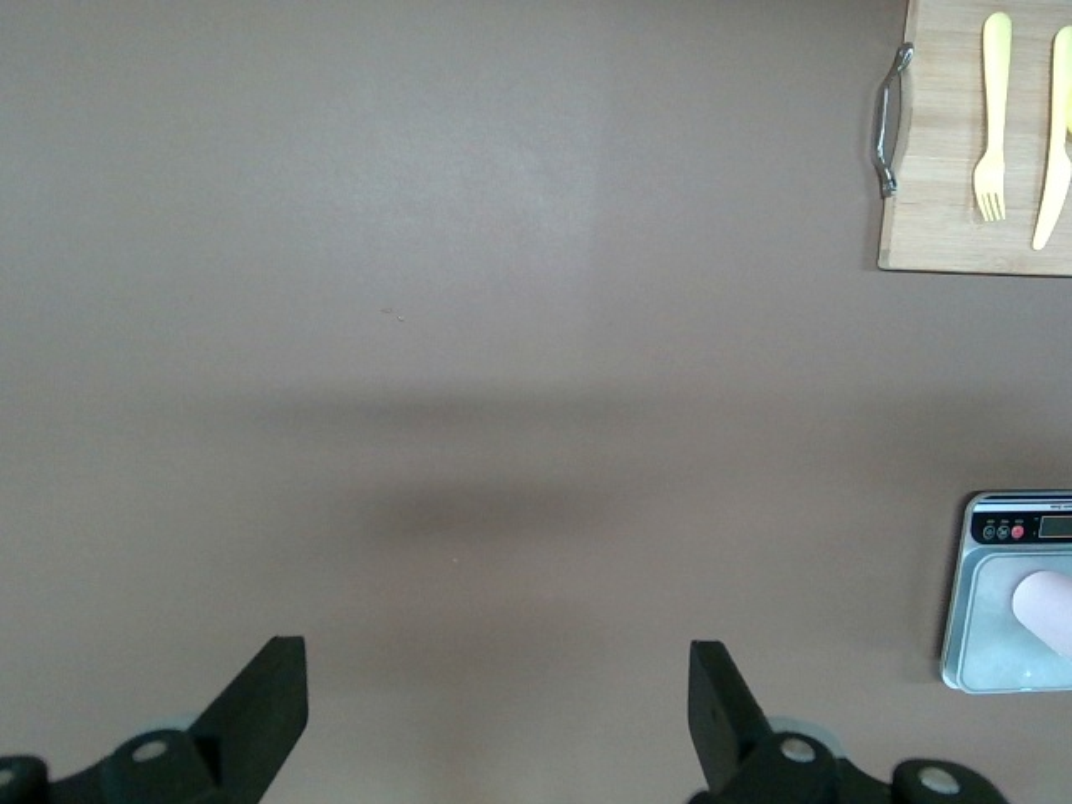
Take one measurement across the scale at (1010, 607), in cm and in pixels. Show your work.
Actual span ≈ 19.7 cm
Edges: (1006, 493), (1006, 692)
Apparent span = 692 − 493 = 199 px
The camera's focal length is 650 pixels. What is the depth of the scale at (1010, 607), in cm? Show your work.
Depth = focal length × actual span / apparent span = 650 × 19.7 / 199 = 64.3 cm
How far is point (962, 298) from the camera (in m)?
0.573
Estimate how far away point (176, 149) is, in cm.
48.6
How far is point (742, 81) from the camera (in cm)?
51.8
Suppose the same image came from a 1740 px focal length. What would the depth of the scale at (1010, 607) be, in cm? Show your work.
Depth = focal length × actual span / apparent span = 1740 × 19.7 / 199 = 172.3 cm
